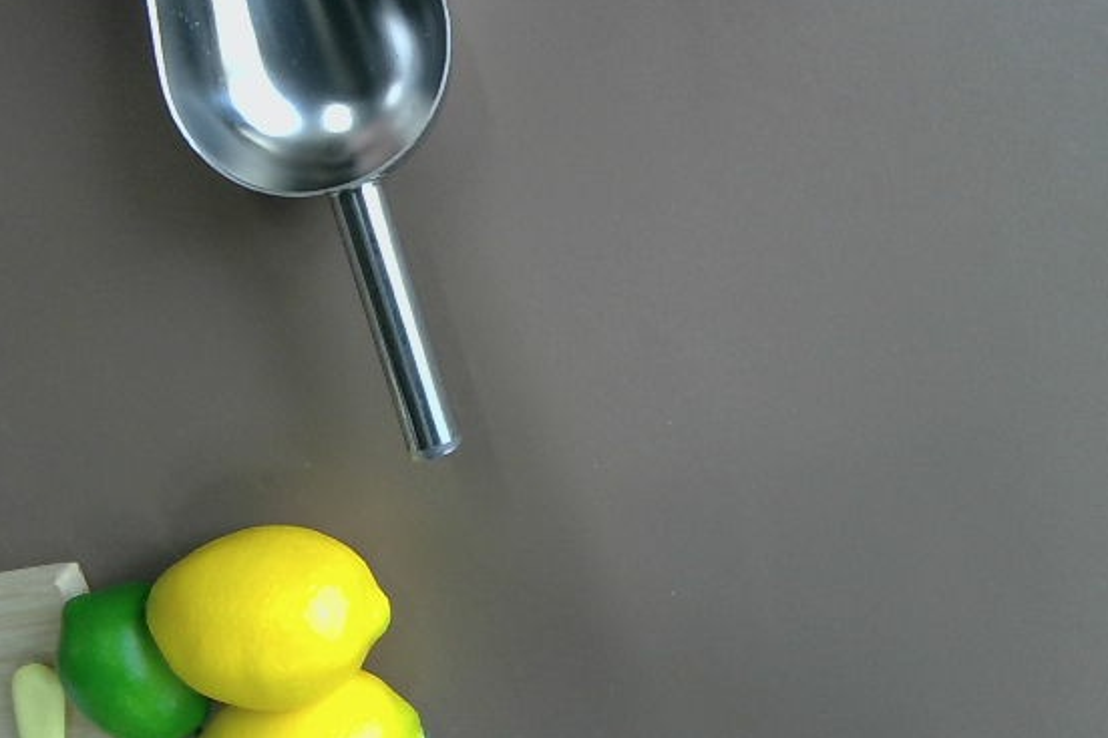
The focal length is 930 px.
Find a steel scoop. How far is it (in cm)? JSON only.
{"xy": [298, 21], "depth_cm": 31.7}
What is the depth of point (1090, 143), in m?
0.33
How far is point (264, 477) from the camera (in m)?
0.39
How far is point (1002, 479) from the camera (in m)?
0.37
